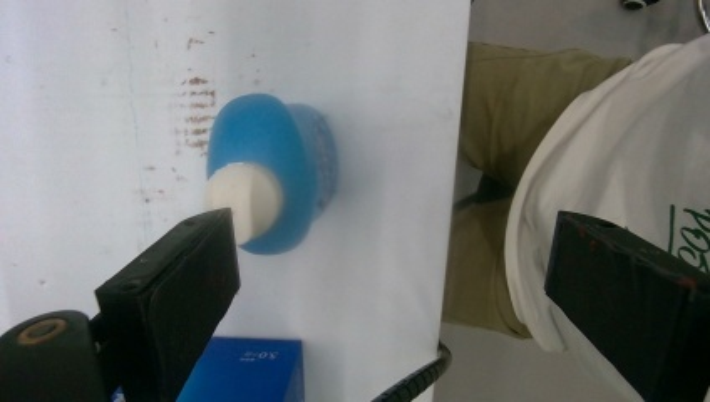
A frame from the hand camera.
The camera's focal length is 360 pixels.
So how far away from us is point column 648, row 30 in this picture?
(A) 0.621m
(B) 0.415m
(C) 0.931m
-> (C) 0.931m
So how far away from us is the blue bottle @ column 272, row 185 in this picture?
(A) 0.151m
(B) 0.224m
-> (A) 0.151m
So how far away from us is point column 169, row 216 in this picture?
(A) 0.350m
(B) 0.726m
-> (A) 0.350m
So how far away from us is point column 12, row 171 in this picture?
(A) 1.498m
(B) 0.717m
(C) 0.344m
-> (C) 0.344m
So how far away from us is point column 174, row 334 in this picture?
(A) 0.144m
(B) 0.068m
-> (B) 0.068m
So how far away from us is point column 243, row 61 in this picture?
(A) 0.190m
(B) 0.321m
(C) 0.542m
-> (B) 0.321m
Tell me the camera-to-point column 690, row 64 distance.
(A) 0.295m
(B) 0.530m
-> (A) 0.295m
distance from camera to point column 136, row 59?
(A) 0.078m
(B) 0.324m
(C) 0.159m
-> (B) 0.324m
